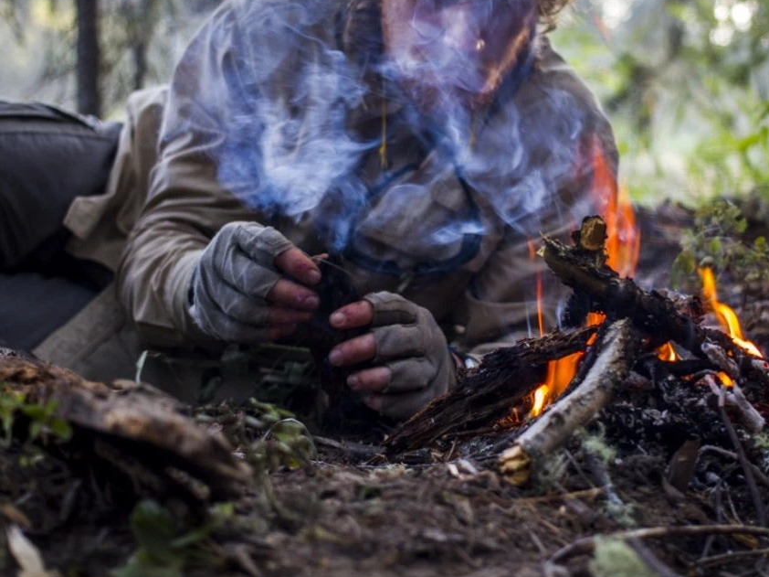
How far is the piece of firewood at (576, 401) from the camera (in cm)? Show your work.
Opposite edges: (634, 330), (508, 480)
Actual span ≈ 41.1 cm
Span in the image = √((634 - 508)² + (480 - 330)²) = 196 px
Focal length ≈ 930 px
Depth = focal length · actual span / span in the image = 930 · 41.1 / 196 = 195.0 cm
